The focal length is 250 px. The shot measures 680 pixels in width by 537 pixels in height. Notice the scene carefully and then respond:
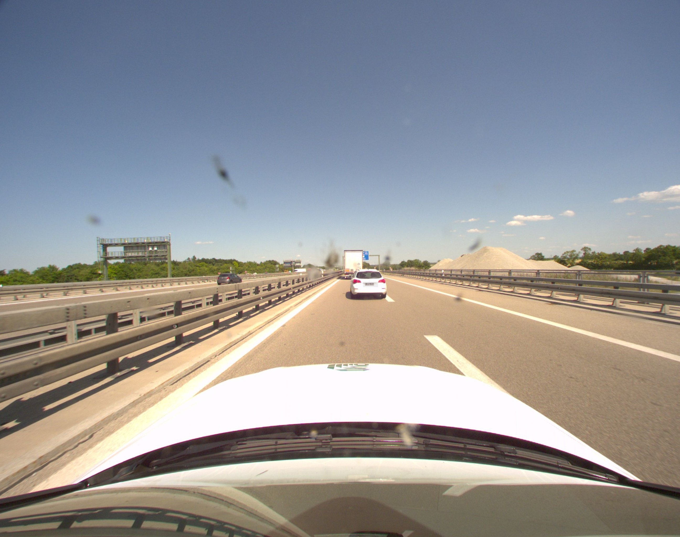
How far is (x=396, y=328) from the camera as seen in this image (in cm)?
638

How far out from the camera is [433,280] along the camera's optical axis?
27.2 metres

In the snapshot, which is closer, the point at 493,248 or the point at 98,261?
the point at 98,261

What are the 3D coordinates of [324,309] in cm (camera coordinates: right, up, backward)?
(-75, -156, -936)

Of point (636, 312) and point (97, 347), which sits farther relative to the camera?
point (636, 312)

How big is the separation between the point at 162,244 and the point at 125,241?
31.3 ft

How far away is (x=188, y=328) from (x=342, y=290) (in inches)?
532

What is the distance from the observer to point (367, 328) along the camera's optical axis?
6305mm

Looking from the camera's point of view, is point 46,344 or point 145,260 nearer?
point 46,344

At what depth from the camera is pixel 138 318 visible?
594 centimetres

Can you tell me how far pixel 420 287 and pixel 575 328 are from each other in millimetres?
13510

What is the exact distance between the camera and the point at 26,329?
2.50m

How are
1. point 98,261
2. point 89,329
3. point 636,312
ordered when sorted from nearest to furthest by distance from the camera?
point 89,329
point 636,312
point 98,261

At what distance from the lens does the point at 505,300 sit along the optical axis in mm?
11332

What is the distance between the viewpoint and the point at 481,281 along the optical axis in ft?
56.4

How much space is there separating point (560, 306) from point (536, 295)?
2.93 metres

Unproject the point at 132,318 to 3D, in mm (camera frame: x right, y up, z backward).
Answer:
(-4901, -1180, -5878)

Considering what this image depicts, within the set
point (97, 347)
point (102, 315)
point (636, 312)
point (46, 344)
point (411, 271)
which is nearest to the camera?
point (97, 347)

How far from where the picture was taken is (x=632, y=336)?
17.7 ft

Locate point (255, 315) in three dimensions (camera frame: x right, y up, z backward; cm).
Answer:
(-282, -150, -799)

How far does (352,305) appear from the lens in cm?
1035

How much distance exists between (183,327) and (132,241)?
69326mm

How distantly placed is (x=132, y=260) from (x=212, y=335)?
68495 millimetres
